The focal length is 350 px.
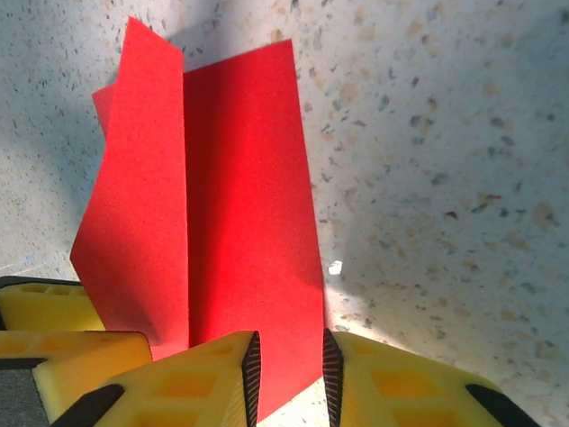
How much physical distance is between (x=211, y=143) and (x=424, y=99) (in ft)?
0.215

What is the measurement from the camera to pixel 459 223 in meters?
0.075

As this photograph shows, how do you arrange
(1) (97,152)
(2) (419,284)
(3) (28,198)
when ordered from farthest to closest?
1. (3) (28,198)
2. (1) (97,152)
3. (2) (419,284)

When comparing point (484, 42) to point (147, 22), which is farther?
point (147, 22)

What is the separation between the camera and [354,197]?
89 millimetres

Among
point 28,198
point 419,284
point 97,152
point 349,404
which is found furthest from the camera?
point 28,198

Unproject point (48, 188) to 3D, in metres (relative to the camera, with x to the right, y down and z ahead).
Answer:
(-0.147, -0.015, 0.218)

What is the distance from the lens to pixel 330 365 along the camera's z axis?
81 millimetres

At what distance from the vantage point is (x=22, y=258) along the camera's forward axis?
31.0 centimetres

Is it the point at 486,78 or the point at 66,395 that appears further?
the point at 66,395

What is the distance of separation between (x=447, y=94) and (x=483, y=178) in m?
0.018

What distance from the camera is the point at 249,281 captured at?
122mm

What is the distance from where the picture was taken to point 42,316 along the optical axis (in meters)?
0.150

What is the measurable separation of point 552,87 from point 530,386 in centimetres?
6.3

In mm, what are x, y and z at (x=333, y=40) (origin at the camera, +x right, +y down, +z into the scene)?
(11, -39, 80)

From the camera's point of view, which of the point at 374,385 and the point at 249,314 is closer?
the point at 374,385

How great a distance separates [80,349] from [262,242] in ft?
0.225

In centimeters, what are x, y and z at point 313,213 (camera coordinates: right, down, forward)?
(0.8, 0.0, 9.9)

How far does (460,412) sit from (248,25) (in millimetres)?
97

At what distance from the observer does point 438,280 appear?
0.270ft

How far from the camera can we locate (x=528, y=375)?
0.076 meters

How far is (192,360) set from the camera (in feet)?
0.234

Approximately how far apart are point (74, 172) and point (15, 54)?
0.069 meters
